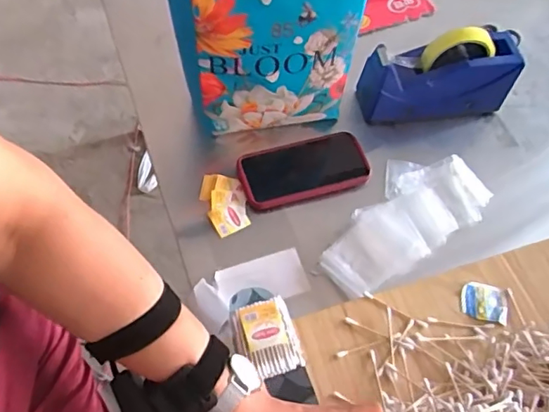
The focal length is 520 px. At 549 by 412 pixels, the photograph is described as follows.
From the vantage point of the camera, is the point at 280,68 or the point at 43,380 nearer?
the point at 43,380

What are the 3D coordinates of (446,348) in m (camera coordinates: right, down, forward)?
(0.175, 0.145, 0.541)

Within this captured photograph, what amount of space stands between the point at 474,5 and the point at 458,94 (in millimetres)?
293

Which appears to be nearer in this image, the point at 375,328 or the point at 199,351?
the point at 199,351

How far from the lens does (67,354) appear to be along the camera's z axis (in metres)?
0.452

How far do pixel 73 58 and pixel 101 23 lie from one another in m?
0.143

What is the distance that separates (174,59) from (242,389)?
1.914 feet

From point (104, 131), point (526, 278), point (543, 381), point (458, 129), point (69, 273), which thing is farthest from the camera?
point (104, 131)

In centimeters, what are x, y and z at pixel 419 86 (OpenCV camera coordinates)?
(19.8, -16.4, 72.5)

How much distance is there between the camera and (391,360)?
1.738 feet

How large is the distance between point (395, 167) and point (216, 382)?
45.4 centimetres

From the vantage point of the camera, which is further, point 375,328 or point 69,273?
point 375,328

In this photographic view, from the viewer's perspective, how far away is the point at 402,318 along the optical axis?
555mm

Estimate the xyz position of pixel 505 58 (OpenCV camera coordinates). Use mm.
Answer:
(311, -200, 720)

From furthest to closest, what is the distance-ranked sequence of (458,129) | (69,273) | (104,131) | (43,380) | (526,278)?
(104,131)
(458,129)
(526,278)
(43,380)
(69,273)

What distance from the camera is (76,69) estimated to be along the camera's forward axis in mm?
1433

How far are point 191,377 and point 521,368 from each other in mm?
345

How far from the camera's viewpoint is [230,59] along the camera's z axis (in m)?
0.622

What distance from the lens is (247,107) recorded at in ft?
2.265

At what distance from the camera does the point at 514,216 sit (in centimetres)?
78.7

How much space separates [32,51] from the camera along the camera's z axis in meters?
1.447

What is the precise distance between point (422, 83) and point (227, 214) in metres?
0.322

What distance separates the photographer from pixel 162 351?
366 mm
